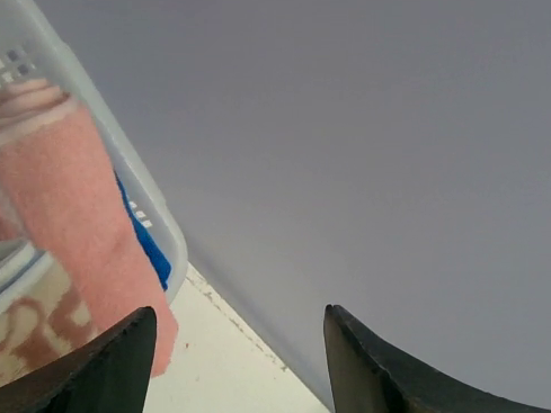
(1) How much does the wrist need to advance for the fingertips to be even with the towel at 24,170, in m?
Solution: about 0.084 meters
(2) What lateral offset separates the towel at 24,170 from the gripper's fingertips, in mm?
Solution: left by 107 millimeters
